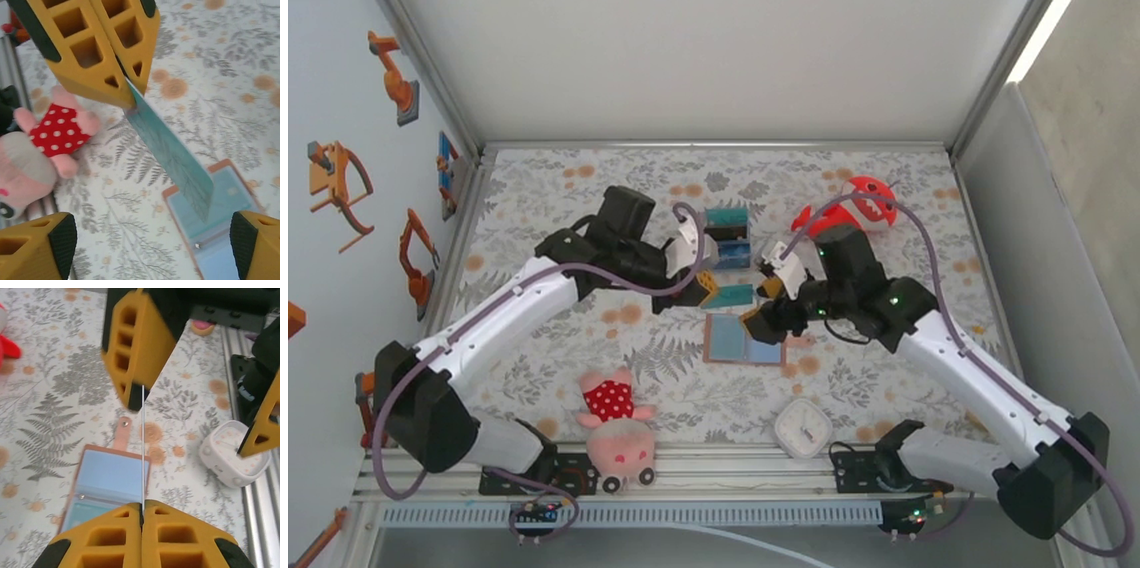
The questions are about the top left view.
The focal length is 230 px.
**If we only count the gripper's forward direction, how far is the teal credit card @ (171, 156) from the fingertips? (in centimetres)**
2.2 cm.

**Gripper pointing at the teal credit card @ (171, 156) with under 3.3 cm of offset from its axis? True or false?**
True.

